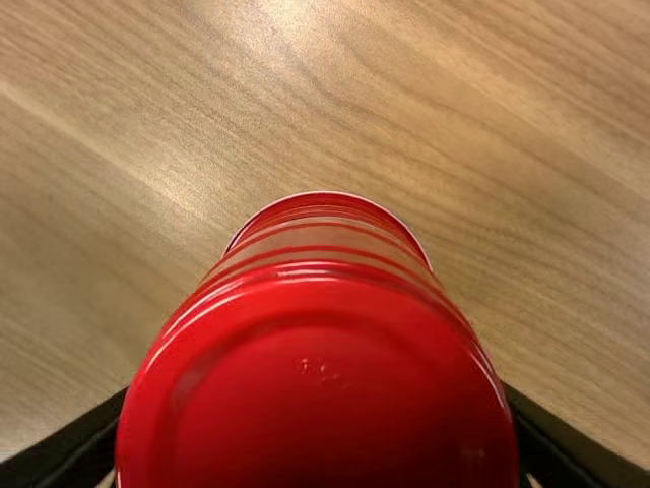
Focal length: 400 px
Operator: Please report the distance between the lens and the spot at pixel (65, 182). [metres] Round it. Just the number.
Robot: 0.17
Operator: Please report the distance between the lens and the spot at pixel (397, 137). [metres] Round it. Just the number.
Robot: 0.17
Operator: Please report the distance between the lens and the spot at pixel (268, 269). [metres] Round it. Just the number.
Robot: 0.06
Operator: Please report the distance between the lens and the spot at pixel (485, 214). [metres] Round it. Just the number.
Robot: 0.17
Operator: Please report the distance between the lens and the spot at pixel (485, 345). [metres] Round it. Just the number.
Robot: 0.17
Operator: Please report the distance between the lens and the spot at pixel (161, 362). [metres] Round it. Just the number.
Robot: 0.06
